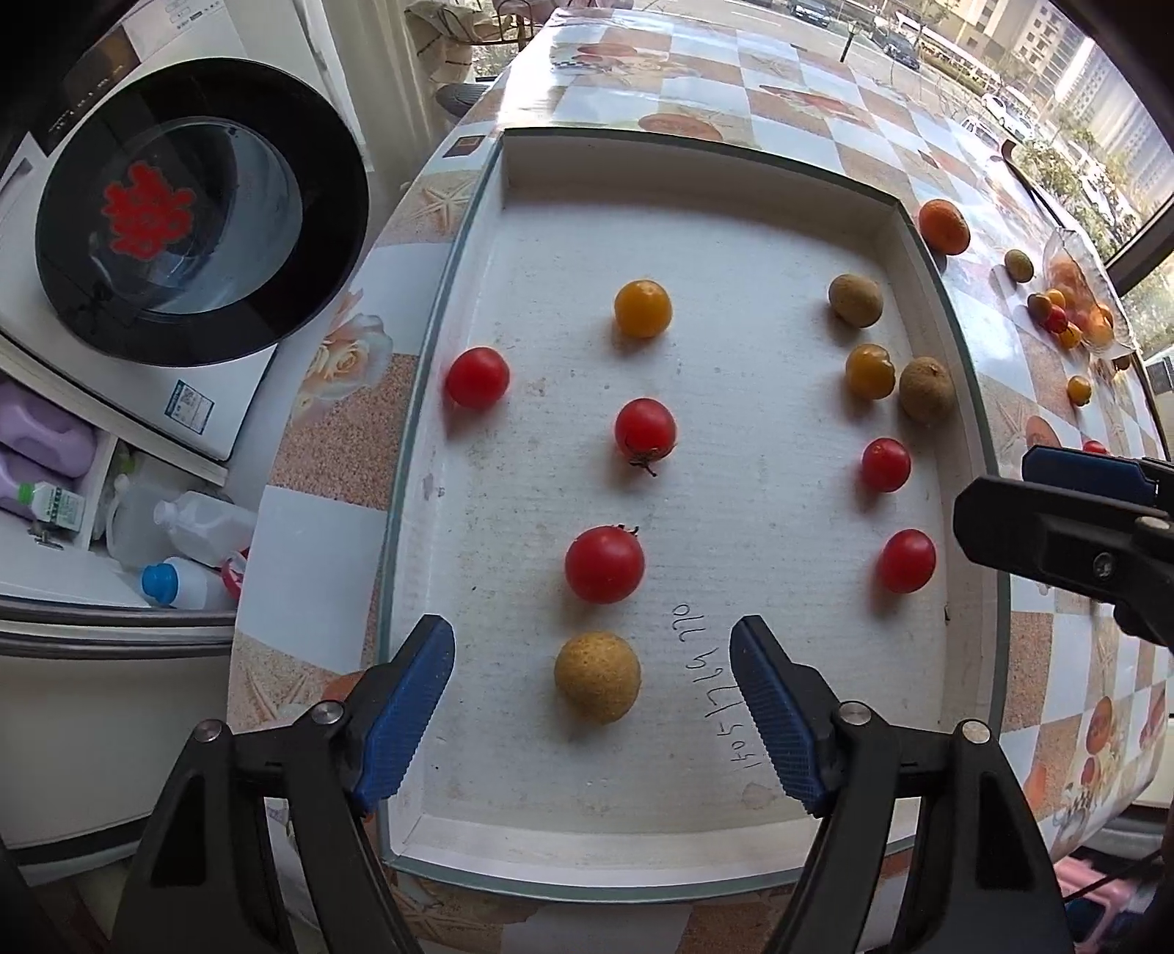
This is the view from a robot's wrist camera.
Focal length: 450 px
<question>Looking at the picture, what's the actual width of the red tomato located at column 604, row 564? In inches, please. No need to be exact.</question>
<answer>1 in</answer>
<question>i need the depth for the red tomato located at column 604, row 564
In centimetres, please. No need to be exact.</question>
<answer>12 cm</answer>
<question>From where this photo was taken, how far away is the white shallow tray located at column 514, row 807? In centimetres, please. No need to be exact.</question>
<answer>12 cm</answer>
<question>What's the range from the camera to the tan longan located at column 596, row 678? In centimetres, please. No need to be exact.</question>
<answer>11 cm</answer>
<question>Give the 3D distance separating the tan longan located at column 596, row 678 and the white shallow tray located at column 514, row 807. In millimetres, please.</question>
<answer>61 mm</answer>
